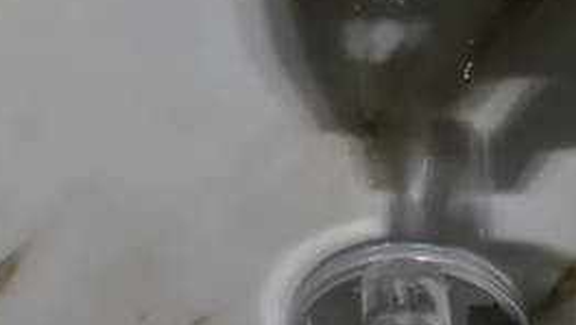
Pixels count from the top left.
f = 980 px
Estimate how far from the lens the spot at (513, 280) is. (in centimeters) 30.1 centimeters.
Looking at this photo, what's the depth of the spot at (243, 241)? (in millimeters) 295 millimeters.
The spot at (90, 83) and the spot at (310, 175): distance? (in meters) 0.067 meters.
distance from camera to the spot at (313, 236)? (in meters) 0.294 meters.
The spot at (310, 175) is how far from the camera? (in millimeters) 280 millimeters.
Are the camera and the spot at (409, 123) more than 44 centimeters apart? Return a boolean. False
